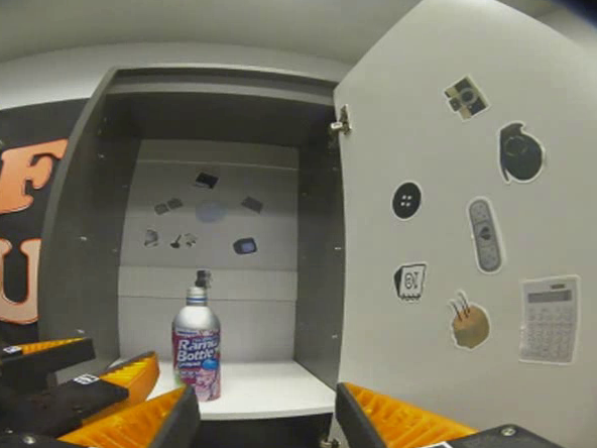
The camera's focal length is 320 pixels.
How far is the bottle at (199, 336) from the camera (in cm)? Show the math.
True size: about 6.6 cm
Opposite edges: (171, 336), (221, 336)
Apparent size = 221 - 171 = 50 px
Depth = focal length * true size / apparent size = 320 * 6.6 / 50 = 42.2 cm
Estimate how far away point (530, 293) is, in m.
0.136
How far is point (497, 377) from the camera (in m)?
0.152
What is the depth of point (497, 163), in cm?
16.0
